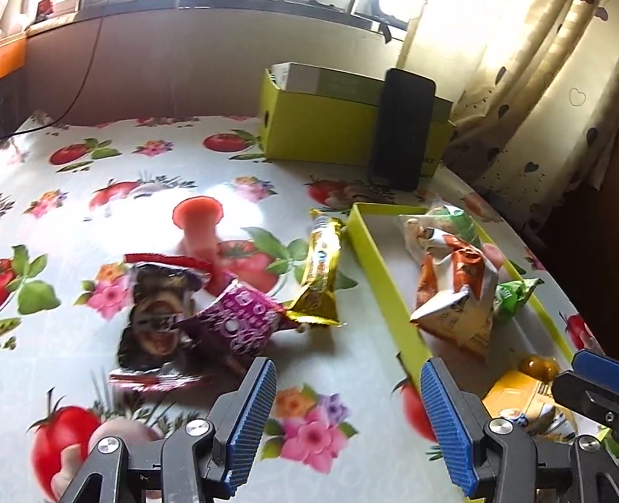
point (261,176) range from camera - 0.37 m.
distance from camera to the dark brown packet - 0.18 m.
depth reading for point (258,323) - 0.18 m.
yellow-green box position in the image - (337,128)
